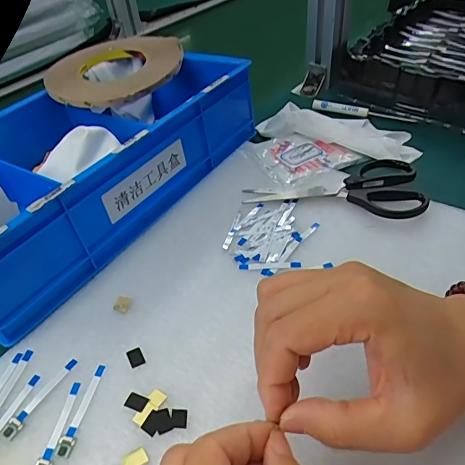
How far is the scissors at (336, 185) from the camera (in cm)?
40.4
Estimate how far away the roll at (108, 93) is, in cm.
48.0
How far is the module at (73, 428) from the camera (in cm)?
27.3
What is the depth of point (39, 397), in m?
0.279
